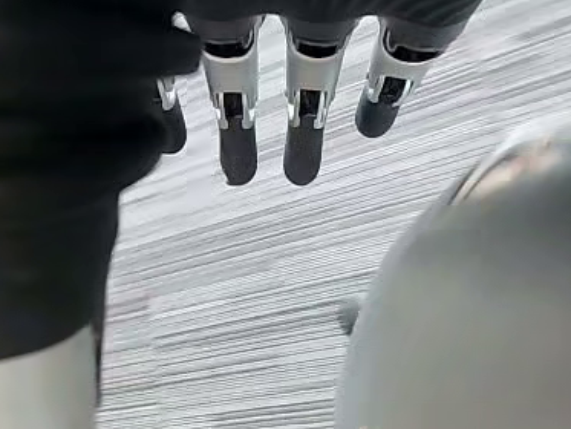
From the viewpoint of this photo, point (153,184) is 75.4 cm away.
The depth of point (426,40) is 9.6 cm.
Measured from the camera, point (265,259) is 65.0 cm away.
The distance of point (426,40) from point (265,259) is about 56.6 cm.
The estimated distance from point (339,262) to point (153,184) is 34.1 cm.
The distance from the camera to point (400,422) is 13.9 cm.
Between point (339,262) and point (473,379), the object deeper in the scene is point (339,262).
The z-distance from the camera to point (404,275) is 19.8 cm.
